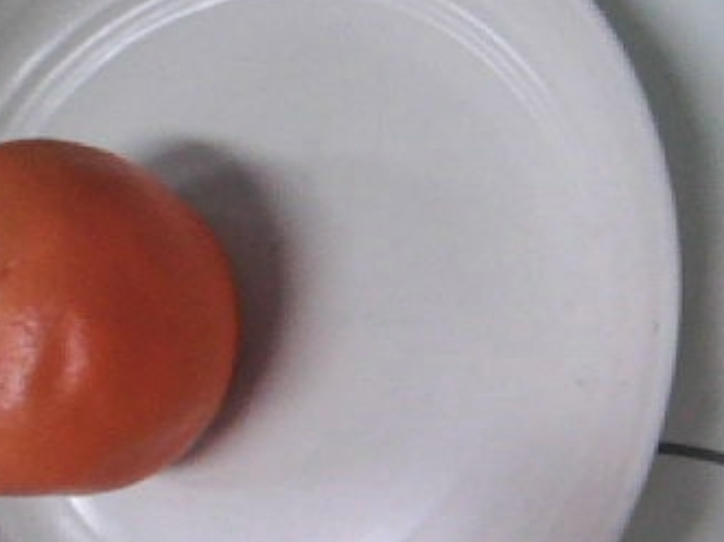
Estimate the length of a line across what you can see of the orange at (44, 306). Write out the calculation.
Actual size ~ 6.6 cm
Opposite edges: (44, 140), (44, 495)
Size in the image = 495 - 140 = 355 px
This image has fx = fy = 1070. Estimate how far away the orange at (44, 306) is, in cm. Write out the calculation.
Depth = focal length * actual size / size in the image = 1070 * 6.6 / 355 = 19.9 cm
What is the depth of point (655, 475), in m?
0.21
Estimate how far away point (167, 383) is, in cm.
20.0
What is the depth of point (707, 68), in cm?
21.9
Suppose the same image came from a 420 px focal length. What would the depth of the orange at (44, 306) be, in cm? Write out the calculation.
Depth = focal length * actual size / size in the image = 420 * 6.6 / 355 = 7.8 cm
